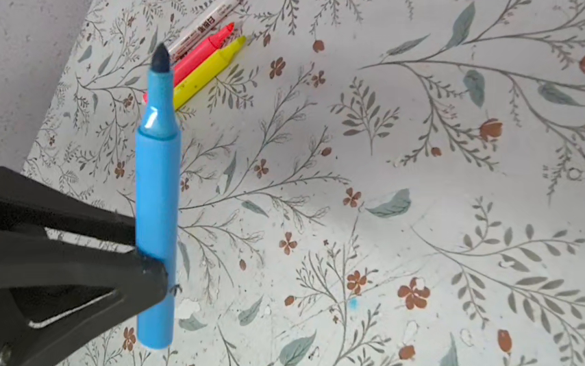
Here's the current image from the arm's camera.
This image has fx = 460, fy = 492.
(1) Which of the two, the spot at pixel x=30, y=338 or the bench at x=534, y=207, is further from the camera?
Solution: In terms of distance to the camera, between the spot at pixel x=30, y=338 and the bench at x=534, y=207 the larger belongs to the bench at x=534, y=207.
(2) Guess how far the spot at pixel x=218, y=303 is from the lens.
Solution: The distance from the camera to the spot at pixel x=218, y=303 is 13.4 in.
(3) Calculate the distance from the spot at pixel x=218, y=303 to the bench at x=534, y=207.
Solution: distance from the spot at pixel x=218, y=303 to the bench at x=534, y=207 is roughly 8.5 in
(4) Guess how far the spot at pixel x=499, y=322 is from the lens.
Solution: Relative to the camera, the spot at pixel x=499, y=322 sits at a depth of 9.1 in.
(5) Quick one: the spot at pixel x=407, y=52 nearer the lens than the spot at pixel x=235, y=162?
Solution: yes
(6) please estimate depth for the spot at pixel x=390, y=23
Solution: The range from the camera to the spot at pixel x=390, y=23 is 12.4 in.
